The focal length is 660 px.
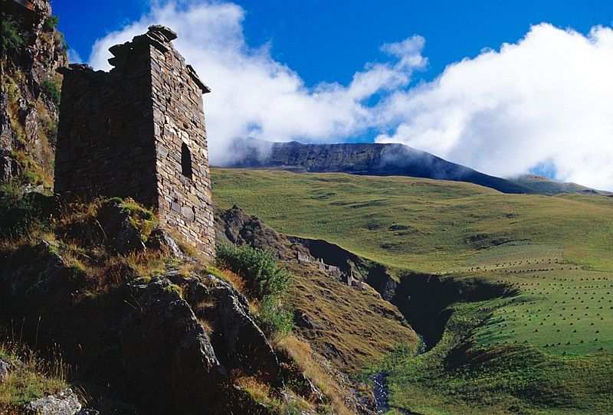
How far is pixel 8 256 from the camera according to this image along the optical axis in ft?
40.3

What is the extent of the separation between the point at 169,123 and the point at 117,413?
8163 mm

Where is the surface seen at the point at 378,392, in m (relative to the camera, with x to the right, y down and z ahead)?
(5.26, 13.59, 48.16)

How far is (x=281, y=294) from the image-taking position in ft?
51.8

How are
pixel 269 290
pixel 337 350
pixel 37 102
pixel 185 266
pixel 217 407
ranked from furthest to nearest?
pixel 337 350 → pixel 37 102 → pixel 269 290 → pixel 185 266 → pixel 217 407

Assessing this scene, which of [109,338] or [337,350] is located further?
[337,350]

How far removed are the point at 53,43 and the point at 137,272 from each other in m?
22.4

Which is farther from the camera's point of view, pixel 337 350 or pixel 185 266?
pixel 337 350

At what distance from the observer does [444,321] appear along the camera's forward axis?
243 feet

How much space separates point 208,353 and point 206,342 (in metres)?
0.18

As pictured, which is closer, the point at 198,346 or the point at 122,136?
the point at 198,346

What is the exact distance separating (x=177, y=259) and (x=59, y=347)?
8.55 feet

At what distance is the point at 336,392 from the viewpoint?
12.0 metres

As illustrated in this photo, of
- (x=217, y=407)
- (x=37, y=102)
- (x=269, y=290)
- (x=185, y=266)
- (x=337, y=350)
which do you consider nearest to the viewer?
(x=217, y=407)

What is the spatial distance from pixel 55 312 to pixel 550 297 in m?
64.8

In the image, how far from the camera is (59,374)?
32.9 ft

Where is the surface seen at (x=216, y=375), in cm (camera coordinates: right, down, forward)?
(-140, 261, 1018)

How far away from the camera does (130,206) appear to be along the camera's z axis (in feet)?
44.2

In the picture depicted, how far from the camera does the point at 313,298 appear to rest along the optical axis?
2689 inches

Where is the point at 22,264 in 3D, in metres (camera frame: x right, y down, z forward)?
(-5.20, 1.05, 12.01)

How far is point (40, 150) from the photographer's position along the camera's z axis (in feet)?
79.6

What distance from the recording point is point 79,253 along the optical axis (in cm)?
1221

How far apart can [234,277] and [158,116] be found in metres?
4.41
